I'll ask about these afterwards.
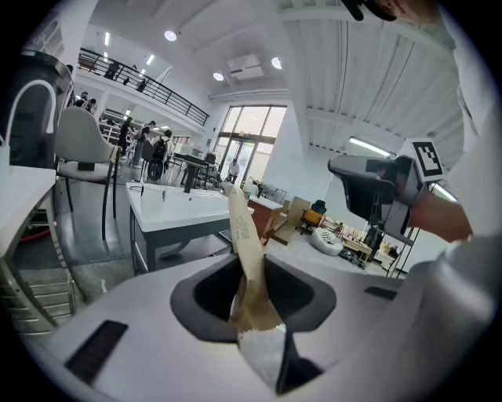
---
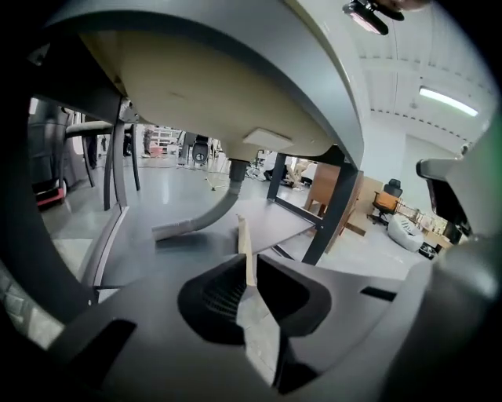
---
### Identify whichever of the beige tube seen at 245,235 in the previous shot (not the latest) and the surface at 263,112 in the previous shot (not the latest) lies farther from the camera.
The surface at 263,112 in the previous shot (not the latest).

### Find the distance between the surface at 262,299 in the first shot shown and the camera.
About 0.08 m.

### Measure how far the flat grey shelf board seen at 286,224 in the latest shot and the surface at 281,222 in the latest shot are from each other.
About 0.02 m.

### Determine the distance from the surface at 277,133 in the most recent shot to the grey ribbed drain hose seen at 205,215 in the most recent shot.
About 0.22 m.

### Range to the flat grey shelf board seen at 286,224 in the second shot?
About 0.41 m.

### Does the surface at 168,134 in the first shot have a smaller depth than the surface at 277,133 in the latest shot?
No.

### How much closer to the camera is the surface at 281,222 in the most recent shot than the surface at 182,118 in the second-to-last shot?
3.97 m.

